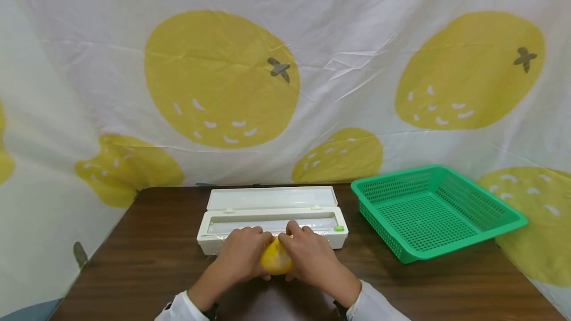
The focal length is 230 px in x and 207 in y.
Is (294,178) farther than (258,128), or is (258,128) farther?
(294,178)

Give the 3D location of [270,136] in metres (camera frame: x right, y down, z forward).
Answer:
(-0.049, -0.070, 0.586)

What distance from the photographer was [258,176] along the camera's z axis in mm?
708

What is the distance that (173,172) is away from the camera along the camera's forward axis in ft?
2.226

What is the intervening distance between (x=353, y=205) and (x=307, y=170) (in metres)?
0.186

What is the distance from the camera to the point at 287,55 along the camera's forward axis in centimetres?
45.7

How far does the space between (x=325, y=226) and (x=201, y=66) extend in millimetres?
475

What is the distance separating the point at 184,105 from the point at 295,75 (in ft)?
0.834

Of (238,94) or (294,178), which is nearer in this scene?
(238,94)

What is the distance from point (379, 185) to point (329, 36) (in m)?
0.457

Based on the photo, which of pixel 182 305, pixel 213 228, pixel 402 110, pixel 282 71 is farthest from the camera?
pixel 402 110

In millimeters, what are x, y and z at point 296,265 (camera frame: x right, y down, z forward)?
(12, 206, 410)

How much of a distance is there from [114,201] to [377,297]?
2.156ft

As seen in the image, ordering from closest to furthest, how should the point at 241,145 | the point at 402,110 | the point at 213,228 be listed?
the point at 213,228, the point at 241,145, the point at 402,110

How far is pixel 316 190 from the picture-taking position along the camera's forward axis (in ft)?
2.046

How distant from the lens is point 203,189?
0.768 m

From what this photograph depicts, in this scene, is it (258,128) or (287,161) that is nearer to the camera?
(258,128)

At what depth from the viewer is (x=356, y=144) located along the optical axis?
2.311 feet

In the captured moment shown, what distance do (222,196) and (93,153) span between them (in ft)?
1.002

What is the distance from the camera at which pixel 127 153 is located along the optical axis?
0.605 metres

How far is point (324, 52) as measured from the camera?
46.7cm

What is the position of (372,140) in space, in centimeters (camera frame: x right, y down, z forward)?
(25.8, -7.1, 70.8)

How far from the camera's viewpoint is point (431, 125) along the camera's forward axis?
27.19 inches
